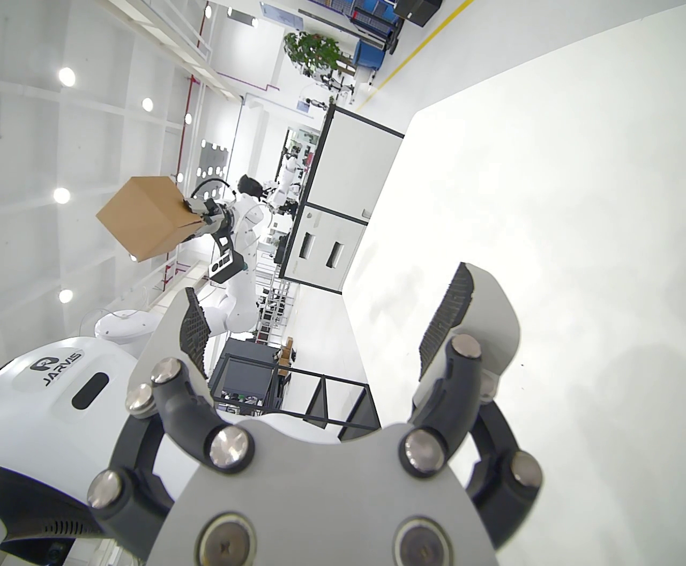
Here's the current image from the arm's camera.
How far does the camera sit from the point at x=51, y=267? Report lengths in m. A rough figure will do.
3.73
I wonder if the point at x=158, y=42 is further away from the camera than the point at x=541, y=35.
yes
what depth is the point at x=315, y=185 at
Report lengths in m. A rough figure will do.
1.02
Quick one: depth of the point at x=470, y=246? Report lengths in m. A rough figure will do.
0.35
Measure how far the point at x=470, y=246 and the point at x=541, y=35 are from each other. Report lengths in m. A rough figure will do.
1.60
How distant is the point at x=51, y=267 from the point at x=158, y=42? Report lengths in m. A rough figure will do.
4.27
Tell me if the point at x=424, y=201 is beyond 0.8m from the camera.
no
